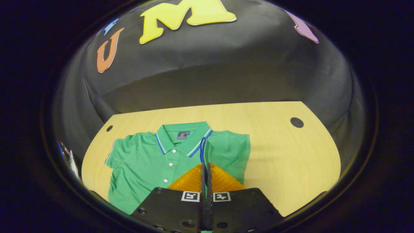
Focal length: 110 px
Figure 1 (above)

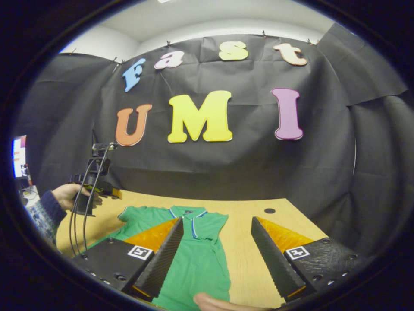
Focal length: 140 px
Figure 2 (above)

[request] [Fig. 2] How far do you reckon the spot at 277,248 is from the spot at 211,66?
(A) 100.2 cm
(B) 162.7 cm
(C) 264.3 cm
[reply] A
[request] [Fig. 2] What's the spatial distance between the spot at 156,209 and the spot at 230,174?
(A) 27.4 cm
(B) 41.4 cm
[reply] B
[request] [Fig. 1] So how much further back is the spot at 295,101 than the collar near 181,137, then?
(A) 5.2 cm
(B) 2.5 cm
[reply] A
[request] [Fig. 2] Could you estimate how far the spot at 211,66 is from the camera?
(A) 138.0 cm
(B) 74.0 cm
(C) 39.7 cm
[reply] B
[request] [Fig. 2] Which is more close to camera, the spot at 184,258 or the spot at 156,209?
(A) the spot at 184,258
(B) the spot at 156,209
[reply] A
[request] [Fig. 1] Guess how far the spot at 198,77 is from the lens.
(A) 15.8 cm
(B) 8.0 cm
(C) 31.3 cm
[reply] C
